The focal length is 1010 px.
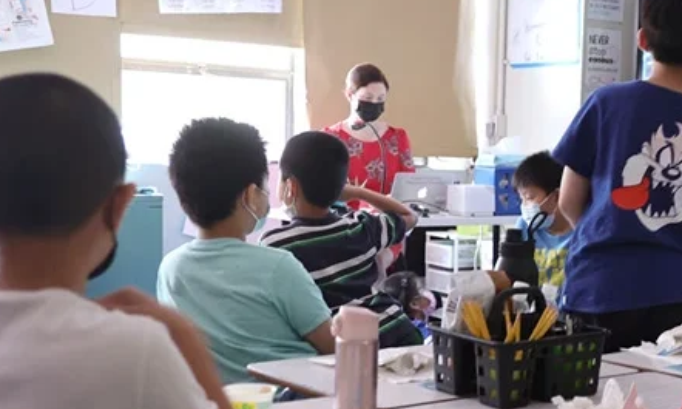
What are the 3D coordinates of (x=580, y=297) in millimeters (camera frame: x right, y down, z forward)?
(508, 196, 2099)

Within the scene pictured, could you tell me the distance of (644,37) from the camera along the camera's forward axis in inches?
82.2

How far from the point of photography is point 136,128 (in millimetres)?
5108

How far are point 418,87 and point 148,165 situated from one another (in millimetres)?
1576

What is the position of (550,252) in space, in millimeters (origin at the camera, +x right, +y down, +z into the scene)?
(641, 146, 3051)

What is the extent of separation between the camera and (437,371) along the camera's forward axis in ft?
5.93

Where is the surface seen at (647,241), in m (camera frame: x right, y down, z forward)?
(0.63, 0.08, 2.05)

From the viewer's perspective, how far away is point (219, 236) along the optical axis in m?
1.98

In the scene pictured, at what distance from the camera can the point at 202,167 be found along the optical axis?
6.36ft

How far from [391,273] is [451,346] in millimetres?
1968

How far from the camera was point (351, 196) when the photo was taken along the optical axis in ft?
10.5

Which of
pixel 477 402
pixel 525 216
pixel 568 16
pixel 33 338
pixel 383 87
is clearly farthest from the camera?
pixel 568 16

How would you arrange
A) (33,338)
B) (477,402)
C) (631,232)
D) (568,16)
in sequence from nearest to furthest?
1. (33,338)
2. (477,402)
3. (631,232)
4. (568,16)

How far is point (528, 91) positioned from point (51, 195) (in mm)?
4671

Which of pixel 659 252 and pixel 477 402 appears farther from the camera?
pixel 659 252

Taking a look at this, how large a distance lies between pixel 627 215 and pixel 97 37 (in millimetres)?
3372

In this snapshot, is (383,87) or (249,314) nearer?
(249,314)

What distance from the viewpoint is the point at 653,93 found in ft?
6.76

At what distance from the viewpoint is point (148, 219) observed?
172 inches

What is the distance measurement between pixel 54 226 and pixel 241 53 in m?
4.43

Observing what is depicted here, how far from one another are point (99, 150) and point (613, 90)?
1347 mm

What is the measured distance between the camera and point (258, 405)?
145 centimetres

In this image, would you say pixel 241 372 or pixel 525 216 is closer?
pixel 241 372
